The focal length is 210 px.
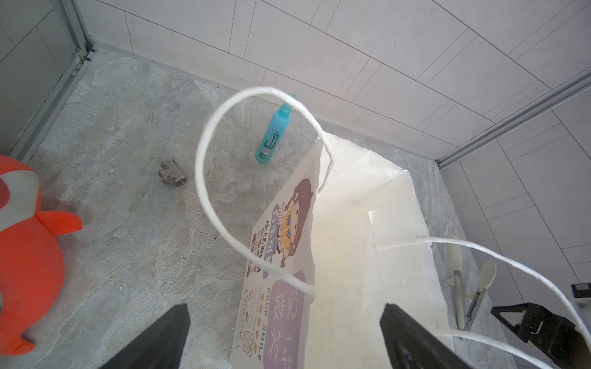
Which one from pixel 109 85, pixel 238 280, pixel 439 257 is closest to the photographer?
pixel 238 280

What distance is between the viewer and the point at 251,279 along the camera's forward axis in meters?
0.313

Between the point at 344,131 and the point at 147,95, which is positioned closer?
the point at 147,95

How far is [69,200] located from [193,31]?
1.446 ft

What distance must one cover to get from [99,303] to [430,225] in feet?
2.671

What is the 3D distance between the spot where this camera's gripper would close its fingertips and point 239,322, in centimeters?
27.7

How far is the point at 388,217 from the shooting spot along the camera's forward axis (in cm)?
23.8

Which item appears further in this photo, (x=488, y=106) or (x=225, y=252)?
(x=488, y=106)

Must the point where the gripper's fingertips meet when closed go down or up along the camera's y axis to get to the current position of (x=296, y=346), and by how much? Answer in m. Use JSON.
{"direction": "down", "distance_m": 0.044}

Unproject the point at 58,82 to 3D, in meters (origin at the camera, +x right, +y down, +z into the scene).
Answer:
(-0.417, -0.193, 0.376)

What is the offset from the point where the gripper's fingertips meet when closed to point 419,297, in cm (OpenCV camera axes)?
(12.2, 3.6, 9.3)

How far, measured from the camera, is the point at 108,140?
0.374 meters

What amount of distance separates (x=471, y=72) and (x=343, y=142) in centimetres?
63.7

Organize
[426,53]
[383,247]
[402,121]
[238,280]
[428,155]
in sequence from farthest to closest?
[428,155] → [402,121] → [426,53] → [238,280] → [383,247]

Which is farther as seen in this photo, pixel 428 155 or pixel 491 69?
pixel 428 155

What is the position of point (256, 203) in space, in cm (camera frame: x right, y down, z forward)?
(-6.5, 1.8, 44.2)

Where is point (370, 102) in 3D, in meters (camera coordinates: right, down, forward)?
(0.268, -0.274, 0.656)

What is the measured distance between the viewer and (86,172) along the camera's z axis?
0.340 m

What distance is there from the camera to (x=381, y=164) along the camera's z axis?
0.229 m

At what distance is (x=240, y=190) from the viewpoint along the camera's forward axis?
440 millimetres

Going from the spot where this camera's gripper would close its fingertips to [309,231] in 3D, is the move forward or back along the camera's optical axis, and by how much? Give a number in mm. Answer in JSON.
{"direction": "forward", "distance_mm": 69}

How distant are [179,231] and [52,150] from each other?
23.4cm

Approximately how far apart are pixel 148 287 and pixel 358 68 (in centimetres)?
66.8

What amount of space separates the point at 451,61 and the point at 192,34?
0.674 m

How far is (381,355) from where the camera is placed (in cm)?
20.5

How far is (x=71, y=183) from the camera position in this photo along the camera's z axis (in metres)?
0.325

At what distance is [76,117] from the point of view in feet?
1.211
